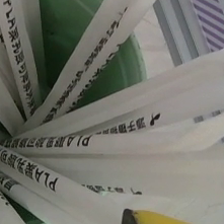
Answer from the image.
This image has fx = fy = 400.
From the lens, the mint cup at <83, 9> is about 17.5 centimeters away.
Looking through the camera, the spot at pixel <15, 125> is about 18.4 centimeters away.
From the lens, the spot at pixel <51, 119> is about 17.8 centimeters away.
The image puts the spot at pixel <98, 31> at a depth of 15.4 centimeters.
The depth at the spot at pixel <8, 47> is 14.8 centimeters.
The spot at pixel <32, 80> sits 17.4 centimeters from the camera.
